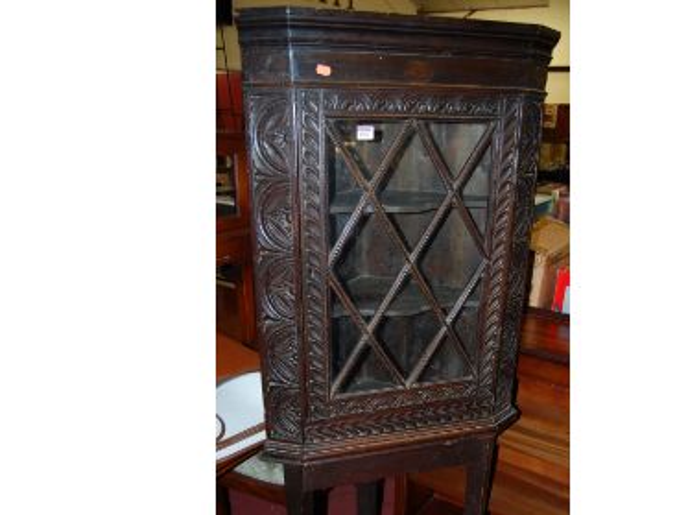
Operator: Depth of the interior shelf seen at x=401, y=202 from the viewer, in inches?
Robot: approx. 99.7 inches
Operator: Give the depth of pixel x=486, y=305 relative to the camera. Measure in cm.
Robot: approx. 262.7 centimetres
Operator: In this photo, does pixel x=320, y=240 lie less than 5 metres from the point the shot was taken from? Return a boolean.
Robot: true
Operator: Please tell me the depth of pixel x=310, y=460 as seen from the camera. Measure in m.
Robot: approx. 2.591 metres
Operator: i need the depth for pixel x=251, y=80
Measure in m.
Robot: approx. 2.254 metres
